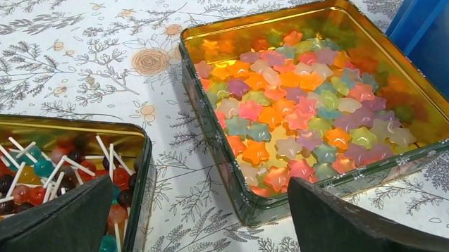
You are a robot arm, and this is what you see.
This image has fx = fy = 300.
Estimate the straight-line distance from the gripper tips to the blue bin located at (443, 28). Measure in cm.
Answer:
23.7 cm
